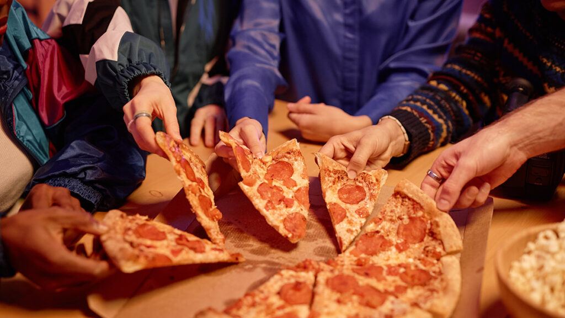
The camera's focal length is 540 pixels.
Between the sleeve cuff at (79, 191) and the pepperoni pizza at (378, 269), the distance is 38.2 centimetres.
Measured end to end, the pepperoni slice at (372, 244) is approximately 4.4 centimetres.
